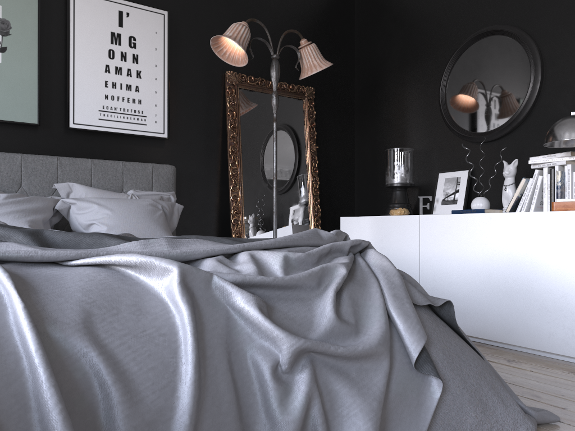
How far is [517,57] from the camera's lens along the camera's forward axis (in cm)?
379

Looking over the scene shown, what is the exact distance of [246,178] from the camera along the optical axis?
176 inches

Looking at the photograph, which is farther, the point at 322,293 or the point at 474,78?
the point at 474,78

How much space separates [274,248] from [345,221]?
262cm

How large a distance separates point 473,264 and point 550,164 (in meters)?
0.82

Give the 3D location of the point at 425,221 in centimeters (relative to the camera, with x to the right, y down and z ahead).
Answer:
(103, -3, 373)

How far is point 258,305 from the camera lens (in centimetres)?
145

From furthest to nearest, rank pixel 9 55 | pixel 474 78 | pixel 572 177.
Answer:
pixel 474 78
pixel 9 55
pixel 572 177

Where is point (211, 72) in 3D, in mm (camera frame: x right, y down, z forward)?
(-669, -1354, 4409)

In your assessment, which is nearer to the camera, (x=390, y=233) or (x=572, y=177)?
(x=572, y=177)

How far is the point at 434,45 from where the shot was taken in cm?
449

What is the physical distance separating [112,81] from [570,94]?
11.1 ft

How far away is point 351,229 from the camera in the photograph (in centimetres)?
441

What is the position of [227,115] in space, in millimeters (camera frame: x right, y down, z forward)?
(-537, -980, 4427)

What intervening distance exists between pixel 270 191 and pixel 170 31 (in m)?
1.61

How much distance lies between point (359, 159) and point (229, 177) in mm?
1593

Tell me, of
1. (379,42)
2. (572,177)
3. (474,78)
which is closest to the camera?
(572,177)

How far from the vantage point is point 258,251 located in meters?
1.79

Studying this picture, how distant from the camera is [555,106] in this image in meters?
3.59

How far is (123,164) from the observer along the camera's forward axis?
12.5 ft

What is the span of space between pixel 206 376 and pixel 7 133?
302 centimetres

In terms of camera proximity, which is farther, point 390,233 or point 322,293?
point 390,233

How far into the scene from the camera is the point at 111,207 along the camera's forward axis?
10.7 feet
